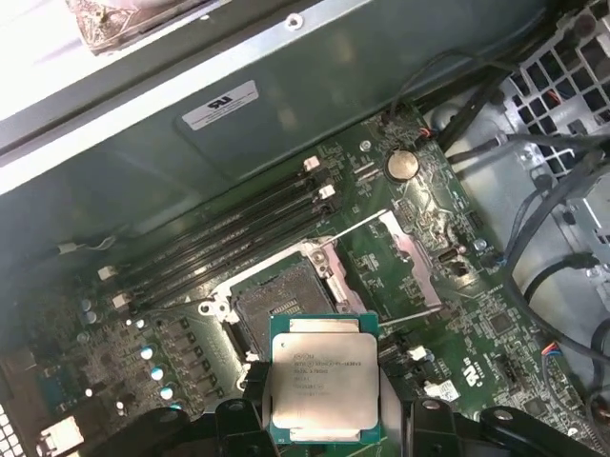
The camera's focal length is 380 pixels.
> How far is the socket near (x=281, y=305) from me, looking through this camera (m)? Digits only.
0.248
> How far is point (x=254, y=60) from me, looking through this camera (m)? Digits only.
0.108
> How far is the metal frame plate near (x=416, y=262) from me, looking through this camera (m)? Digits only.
0.251
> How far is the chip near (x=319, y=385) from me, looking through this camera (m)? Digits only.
0.152
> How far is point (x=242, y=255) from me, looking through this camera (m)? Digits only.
0.251
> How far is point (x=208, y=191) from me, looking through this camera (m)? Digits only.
0.242
